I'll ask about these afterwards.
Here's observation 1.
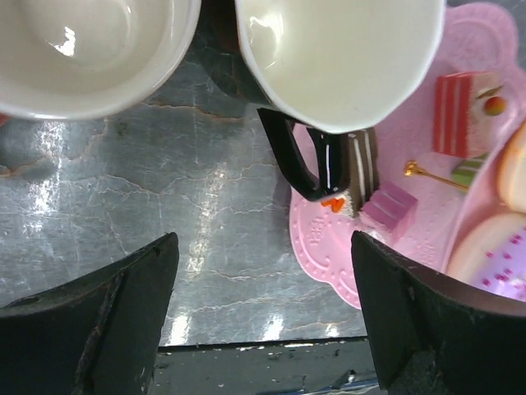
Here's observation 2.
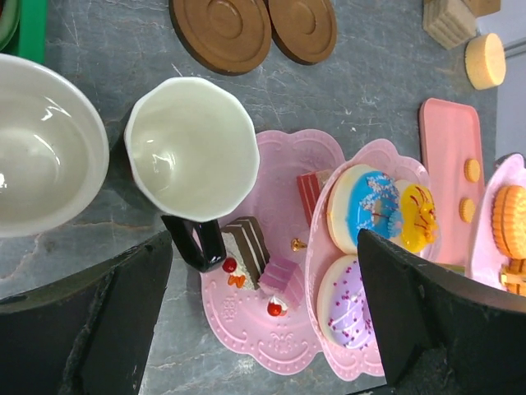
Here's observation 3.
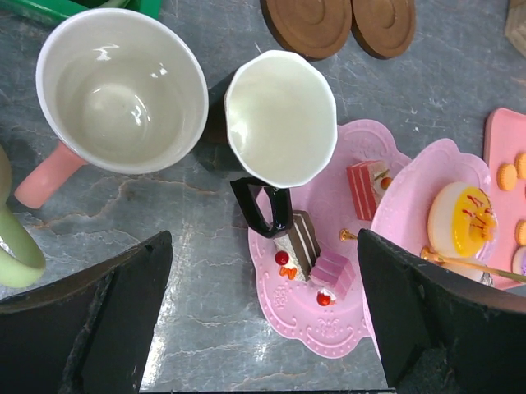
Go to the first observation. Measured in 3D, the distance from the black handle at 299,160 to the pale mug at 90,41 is 5.0 inches.
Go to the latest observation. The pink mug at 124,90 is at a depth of 9.7 inches.
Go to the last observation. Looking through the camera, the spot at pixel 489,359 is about 2.4 inches away.
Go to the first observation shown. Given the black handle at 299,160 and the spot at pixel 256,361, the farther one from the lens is the spot at pixel 256,361.
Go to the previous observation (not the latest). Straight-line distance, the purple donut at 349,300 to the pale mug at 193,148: 6.3 inches.
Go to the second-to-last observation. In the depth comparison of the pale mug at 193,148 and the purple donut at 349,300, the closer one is the purple donut.
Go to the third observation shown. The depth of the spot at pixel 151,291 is 4.9 inches.
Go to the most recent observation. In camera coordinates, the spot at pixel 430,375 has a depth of 3.3 inches.
